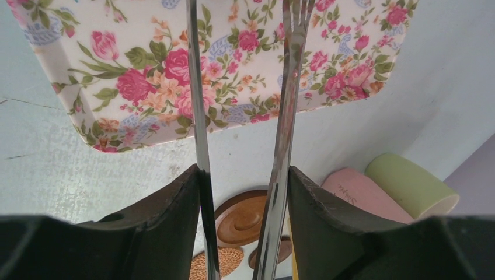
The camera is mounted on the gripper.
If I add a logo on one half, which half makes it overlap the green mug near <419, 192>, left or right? right
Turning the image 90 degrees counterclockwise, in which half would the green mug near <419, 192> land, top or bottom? top
